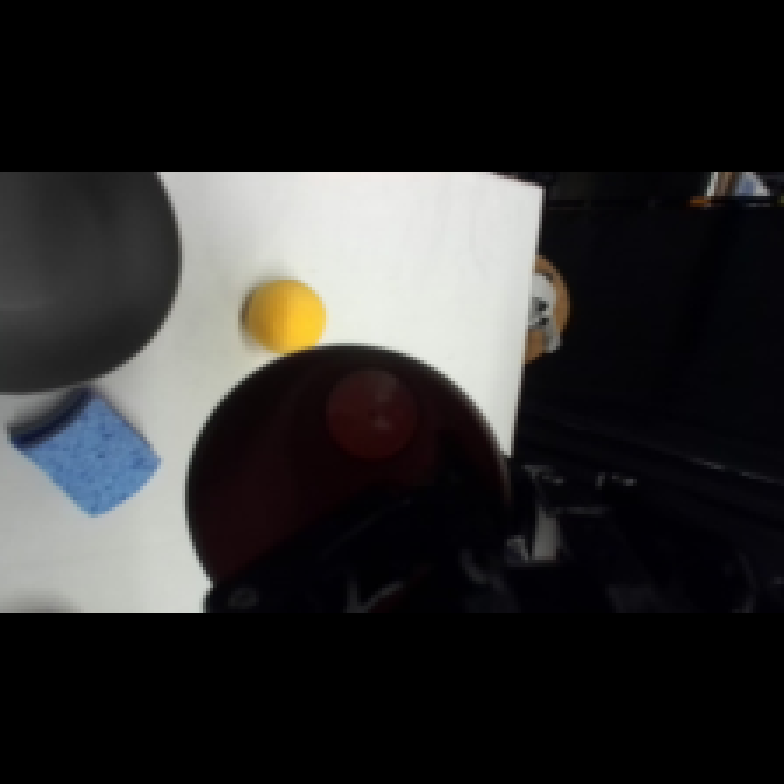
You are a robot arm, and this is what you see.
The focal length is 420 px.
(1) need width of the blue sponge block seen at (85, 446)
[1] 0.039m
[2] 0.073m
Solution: [2] 0.073m
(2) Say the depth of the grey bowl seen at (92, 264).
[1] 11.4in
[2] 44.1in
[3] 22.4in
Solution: [1] 11.4in
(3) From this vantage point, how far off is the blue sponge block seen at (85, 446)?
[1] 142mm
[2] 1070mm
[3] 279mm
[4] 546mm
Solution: [3] 279mm
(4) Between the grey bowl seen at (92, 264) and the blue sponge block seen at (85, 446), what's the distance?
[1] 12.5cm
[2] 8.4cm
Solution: [1] 12.5cm
